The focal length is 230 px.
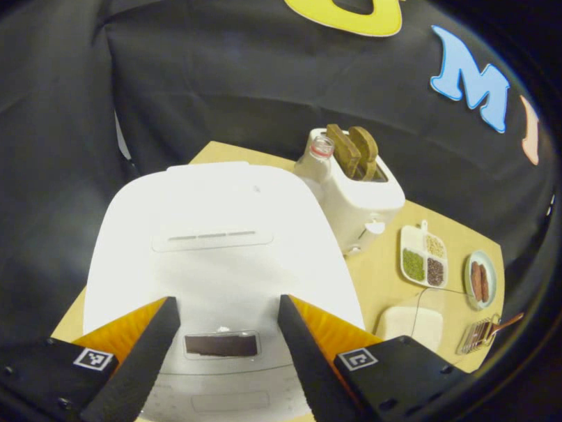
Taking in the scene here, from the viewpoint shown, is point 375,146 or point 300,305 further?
point 375,146

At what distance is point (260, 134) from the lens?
2.054ft

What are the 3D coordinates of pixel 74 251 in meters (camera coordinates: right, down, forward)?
(-0.759, 0.184, 0.553)

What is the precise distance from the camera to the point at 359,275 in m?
0.437

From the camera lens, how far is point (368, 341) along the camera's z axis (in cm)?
9.4

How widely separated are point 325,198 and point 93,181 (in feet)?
2.419

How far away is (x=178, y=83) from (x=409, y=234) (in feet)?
2.562

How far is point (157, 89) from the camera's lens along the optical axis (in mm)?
503

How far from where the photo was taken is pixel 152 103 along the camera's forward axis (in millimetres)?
541

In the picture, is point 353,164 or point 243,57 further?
point 243,57

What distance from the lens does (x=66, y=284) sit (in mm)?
531

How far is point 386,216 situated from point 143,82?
2.478 feet

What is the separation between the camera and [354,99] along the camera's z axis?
506mm

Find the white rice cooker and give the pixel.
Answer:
(213, 236)

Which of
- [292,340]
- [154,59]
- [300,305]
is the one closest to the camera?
[292,340]

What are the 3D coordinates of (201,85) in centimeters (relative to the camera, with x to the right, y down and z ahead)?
(-19.9, -40.4, 50.2)

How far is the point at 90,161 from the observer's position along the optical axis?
1.682 ft

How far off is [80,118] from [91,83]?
0.457ft
